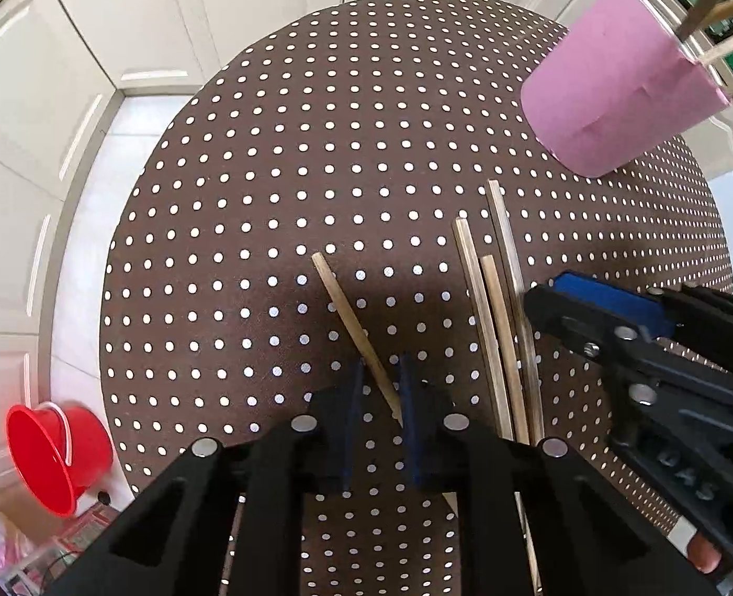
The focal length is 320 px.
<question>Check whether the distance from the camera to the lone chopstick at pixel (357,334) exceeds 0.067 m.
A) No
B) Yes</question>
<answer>B</answer>
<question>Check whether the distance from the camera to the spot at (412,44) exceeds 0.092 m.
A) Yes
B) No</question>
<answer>A</answer>
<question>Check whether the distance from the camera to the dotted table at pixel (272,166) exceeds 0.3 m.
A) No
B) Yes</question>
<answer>A</answer>
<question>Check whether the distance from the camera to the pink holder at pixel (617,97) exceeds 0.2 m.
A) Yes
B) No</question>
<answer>B</answer>
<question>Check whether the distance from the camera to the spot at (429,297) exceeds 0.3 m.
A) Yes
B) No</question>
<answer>B</answer>
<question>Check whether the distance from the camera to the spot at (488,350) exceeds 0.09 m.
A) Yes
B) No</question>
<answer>A</answer>
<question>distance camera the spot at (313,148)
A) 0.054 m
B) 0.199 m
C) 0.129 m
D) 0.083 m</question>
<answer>C</answer>
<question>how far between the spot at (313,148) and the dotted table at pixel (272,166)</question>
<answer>0.019 m</answer>
